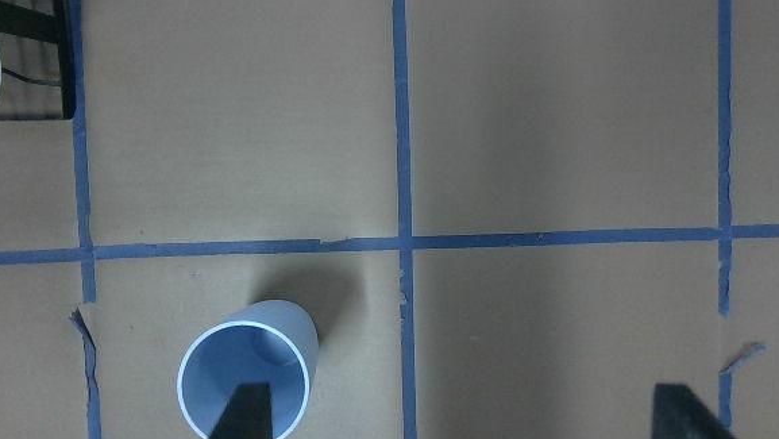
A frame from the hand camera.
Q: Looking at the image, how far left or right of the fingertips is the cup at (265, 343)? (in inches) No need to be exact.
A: 5 left
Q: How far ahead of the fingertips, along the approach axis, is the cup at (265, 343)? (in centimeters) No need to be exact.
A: 30
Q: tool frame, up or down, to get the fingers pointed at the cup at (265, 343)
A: down
